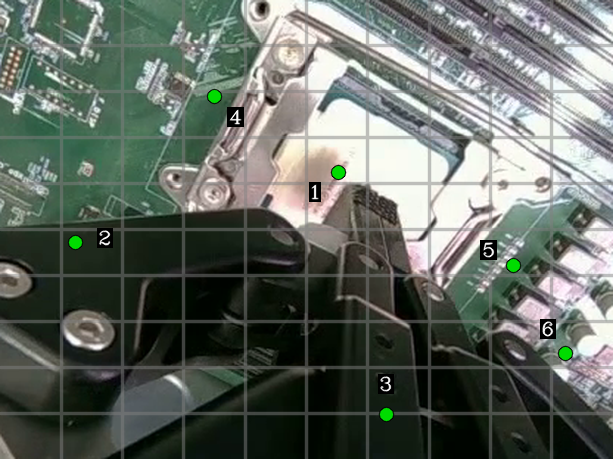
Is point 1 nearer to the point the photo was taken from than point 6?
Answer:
Yep
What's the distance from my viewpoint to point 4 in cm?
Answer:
Approximately 17 cm
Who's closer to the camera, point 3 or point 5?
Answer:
Point 3
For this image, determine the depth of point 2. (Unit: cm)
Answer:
Approximately 9 cm
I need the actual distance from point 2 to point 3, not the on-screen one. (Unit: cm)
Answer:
Approximately 5 cm
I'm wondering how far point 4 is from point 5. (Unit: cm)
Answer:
Approximately 10 cm
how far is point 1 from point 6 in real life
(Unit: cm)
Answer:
Approximately 10 cm
